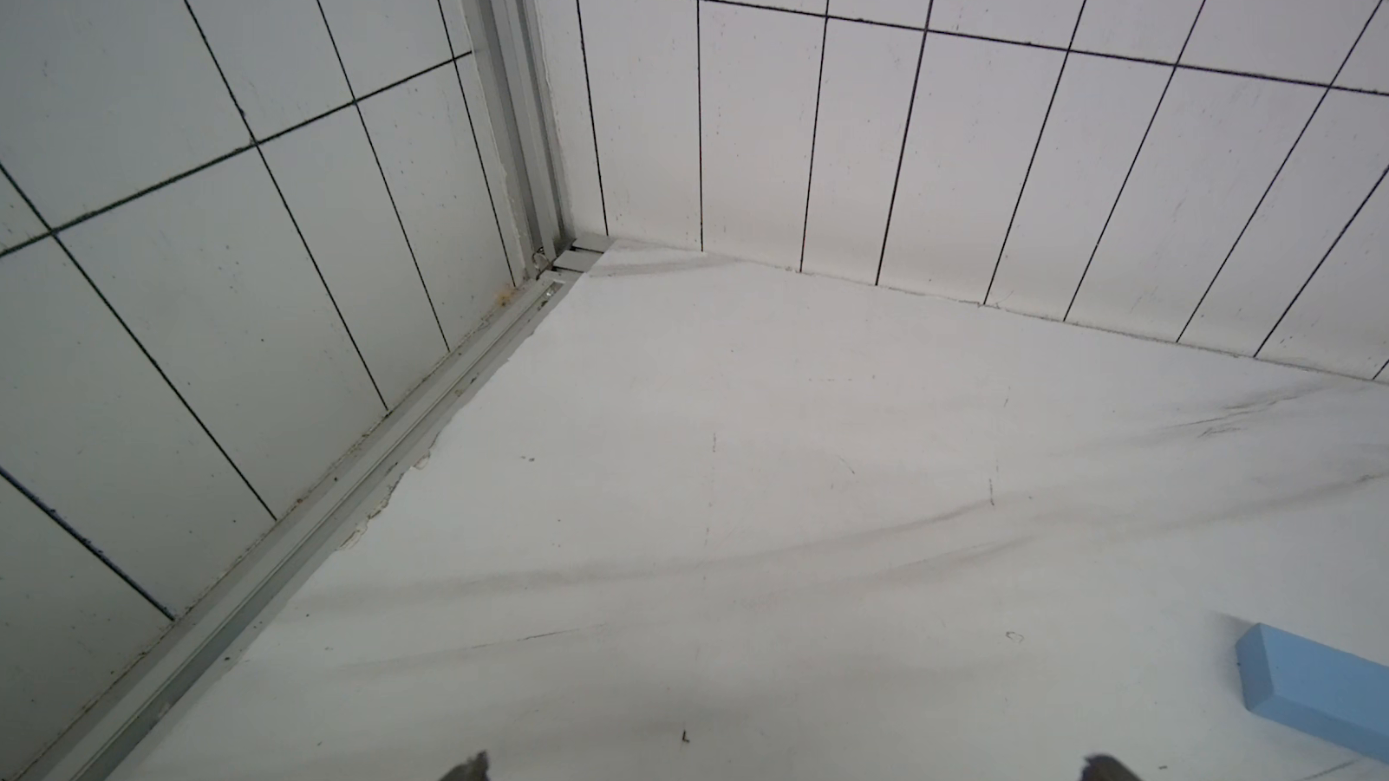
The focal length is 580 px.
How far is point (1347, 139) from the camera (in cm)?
32.0
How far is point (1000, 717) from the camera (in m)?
0.20
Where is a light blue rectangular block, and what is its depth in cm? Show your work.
Position in the image: (1351, 710)
Edge pixels: (1339, 745), (1370, 661)
Span in the image = sqrt((1370 - 1339)^2 + (745 - 661)^2) = 90 px
Real span: about 3.3 cm
Distance from the camera = focal length * real span / span in the image = 580 * 3.3 / 90 = 21.3 cm
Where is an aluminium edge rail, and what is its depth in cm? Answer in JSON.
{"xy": [270, 580], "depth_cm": 26.3}
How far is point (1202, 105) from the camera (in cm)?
32.6
